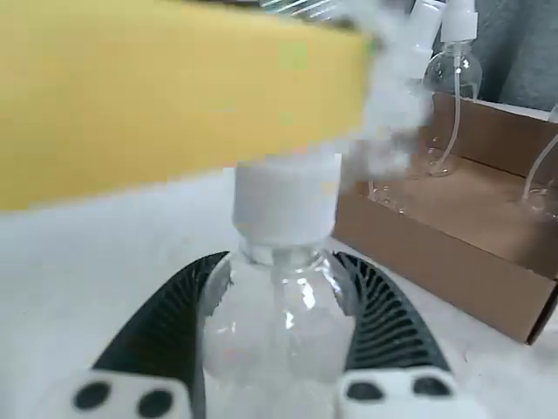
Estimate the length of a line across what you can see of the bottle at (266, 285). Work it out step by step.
Actual size ≈ 4.2 cm
Edge pixels: (205, 285), (353, 285)
Size in the image = 353 − 205 = 148 px
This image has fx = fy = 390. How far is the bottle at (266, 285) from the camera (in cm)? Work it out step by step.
Depth = focal length × actual size ÷ size in the image = 390 × 4.2 ÷ 148 = 11.1 cm
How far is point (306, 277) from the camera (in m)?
0.107
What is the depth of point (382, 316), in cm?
9.8
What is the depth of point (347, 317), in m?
0.109
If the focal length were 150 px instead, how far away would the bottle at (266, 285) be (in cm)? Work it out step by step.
Depth = focal length × actual size ÷ size in the image = 150 × 4.2 ÷ 148 = 4.3 cm
